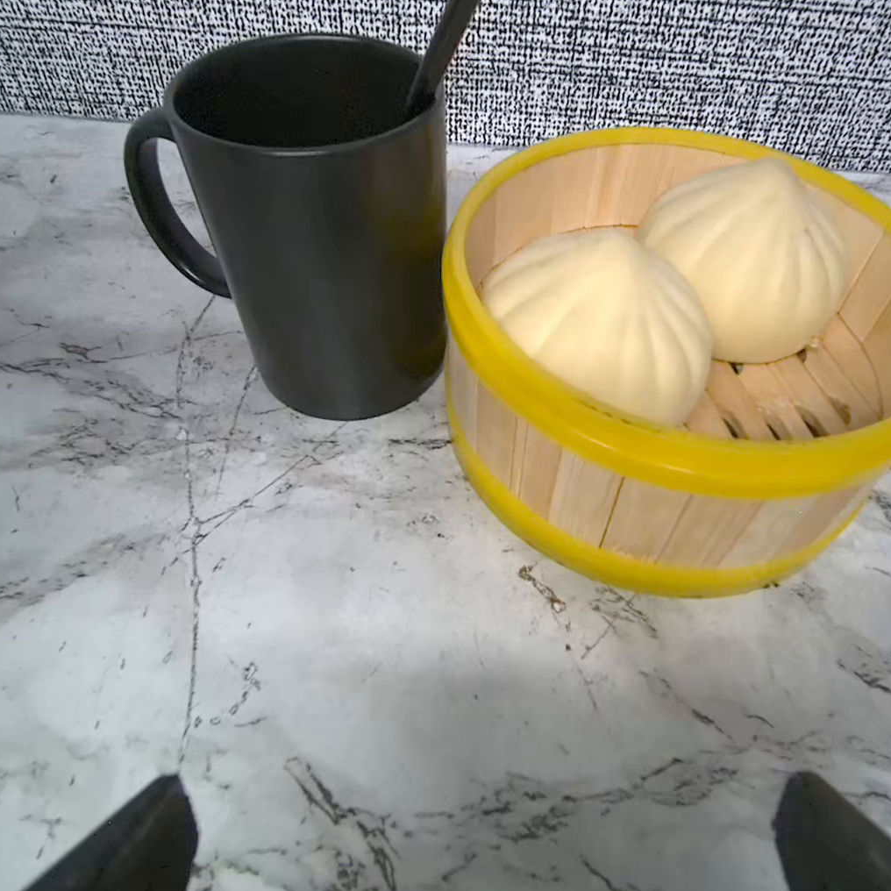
Which way is the yellow-rimmed wooden steamer basket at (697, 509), left or right of the gripper jaws? Tell me briefly.

The answer is right.

Which way is the black mug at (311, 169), left or right of the gripper jaws? Tell me briefly.

The answer is left.

